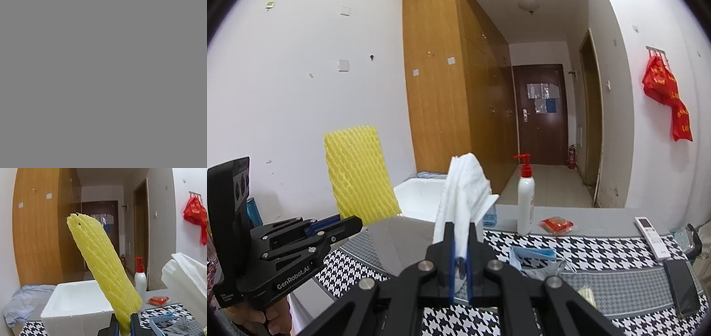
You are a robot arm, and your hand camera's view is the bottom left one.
| range delta the spot at pixel (156, 197) minus the spot at pixel (190, 195) | 1.6 feet |
| the foam box at (78, 305) vs the spot at pixel (74, 191) nearer | the foam box at (78, 305) |
| the spot at pixel (21, 269) vs the spot at pixel (100, 292) farther | the spot at pixel (21, 269) |
| farther item, the spot at pixel (119, 244) vs the spot at pixel (59, 197) | the spot at pixel (119, 244) |
| line length the foam box at (78, 305) to the spot at pixel (74, 191) | 8.7 feet |
